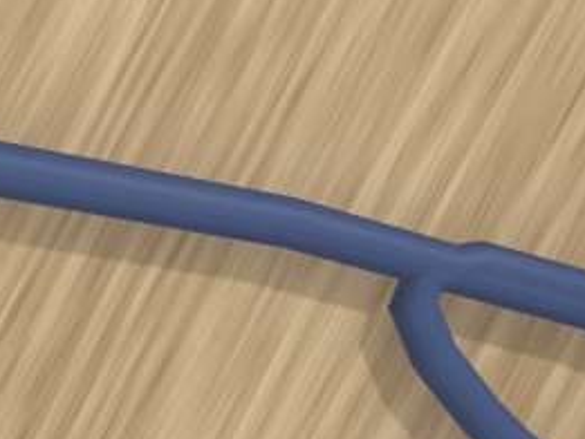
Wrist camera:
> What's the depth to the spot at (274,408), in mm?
~143 millimeters
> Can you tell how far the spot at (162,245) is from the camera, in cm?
~13.6 centimeters
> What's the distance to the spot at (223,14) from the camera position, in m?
~0.135 meters
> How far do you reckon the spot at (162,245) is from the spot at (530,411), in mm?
~59 millimeters
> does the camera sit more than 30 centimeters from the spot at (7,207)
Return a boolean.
False
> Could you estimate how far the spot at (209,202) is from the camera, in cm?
~13.1 centimeters
